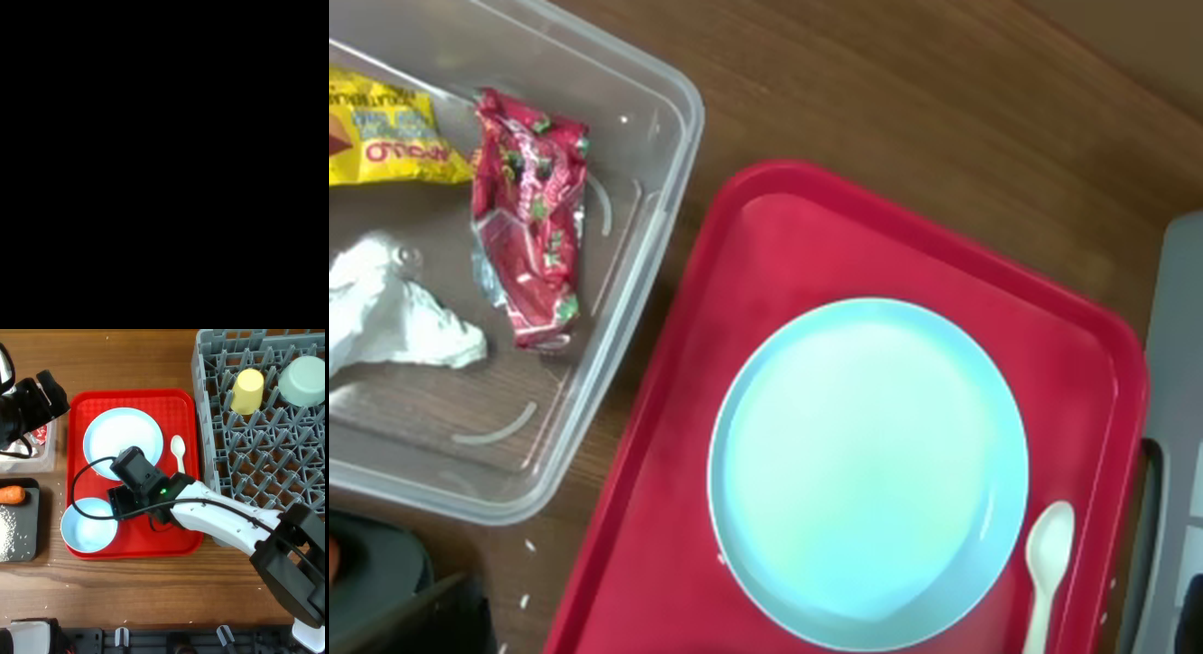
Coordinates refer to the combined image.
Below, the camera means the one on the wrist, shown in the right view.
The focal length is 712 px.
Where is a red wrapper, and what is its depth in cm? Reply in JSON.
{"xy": [531, 211], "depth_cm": 32.8}
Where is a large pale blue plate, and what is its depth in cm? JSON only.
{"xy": [867, 474], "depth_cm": 39.2}
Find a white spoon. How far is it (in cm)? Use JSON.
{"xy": [1041, 578], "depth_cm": 41.9}
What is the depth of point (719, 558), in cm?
35.9
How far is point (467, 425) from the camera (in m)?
0.325
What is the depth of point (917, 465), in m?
0.404
